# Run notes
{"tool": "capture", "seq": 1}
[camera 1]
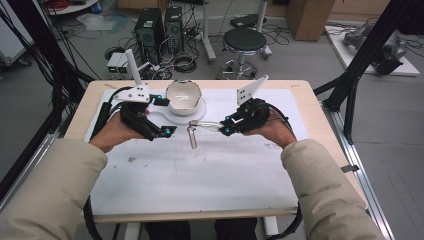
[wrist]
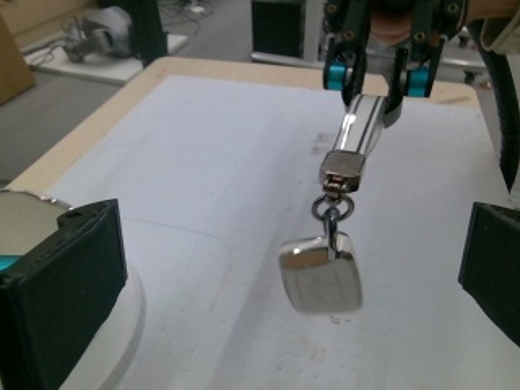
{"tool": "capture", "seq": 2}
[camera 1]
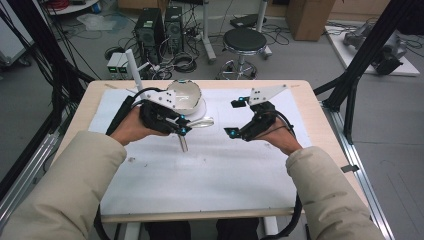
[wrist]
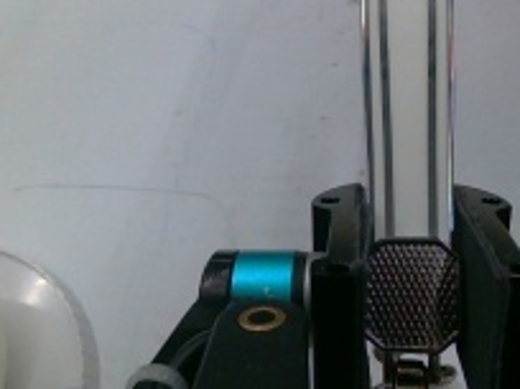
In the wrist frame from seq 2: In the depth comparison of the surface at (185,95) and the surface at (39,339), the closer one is the surface at (39,339).
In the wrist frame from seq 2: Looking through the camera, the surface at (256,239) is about 29.1 cm away.
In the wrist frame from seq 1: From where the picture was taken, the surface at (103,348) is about 25.6 cm away.
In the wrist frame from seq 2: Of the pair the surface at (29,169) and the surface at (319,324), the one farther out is the surface at (29,169).
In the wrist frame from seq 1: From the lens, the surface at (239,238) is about 34.8 cm away.
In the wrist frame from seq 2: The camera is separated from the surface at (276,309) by 7.1 cm.
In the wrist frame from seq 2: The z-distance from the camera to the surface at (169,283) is 28.8 cm.
